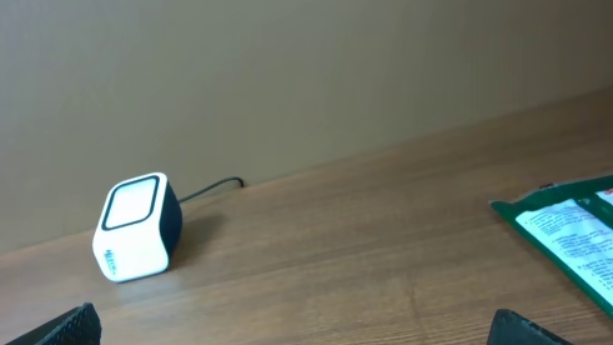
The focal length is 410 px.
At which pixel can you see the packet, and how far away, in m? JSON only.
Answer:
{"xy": [603, 255], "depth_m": 0.324}

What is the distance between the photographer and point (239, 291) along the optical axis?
1.354ft

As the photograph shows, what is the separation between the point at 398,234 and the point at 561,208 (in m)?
0.151

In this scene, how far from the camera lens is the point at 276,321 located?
1.179 feet

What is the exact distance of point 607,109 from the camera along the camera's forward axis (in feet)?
1.810

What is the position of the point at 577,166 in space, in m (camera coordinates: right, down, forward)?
(0.297, -0.006, 0.452)

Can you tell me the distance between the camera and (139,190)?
52.4 cm

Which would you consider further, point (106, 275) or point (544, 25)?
point (544, 25)

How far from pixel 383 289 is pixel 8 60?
0.580 meters

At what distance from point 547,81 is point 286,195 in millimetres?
419

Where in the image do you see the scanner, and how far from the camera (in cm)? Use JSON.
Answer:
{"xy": [137, 229], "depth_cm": 47.1}

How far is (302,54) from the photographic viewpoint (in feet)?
1.864

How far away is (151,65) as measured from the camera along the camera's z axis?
0.563 metres

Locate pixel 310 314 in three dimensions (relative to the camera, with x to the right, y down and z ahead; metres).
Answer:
(0.003, 0.126, 0.358)

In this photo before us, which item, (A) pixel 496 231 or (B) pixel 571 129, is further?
(B) pixel 571 129

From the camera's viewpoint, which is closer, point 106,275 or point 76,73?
point 106,275

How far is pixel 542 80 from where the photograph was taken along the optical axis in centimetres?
60.5

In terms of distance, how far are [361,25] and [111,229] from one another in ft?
1.370

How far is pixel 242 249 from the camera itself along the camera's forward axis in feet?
1.588
